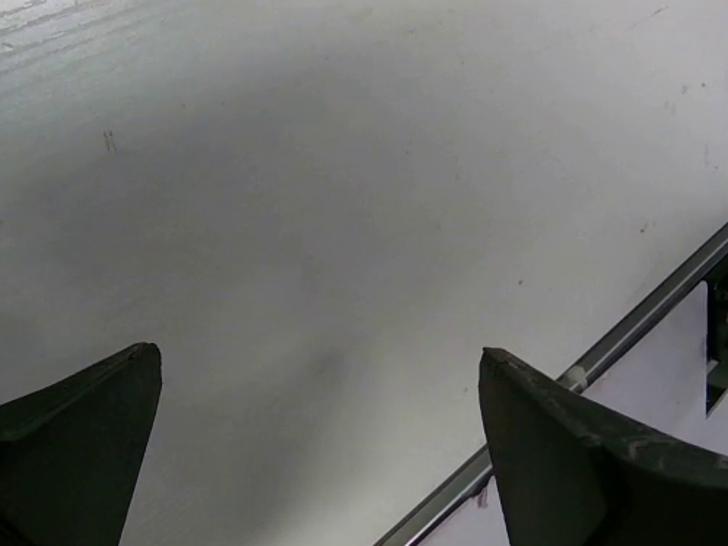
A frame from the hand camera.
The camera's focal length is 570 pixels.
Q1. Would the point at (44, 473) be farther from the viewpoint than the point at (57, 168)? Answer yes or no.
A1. No

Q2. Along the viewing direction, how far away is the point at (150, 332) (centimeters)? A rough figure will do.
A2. 18

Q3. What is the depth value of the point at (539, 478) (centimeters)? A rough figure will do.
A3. 10

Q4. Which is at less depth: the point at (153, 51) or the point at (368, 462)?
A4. point at (153, 51)

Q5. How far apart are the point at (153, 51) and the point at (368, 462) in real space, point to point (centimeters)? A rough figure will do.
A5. 18

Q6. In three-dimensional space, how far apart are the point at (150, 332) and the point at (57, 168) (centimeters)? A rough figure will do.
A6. 6

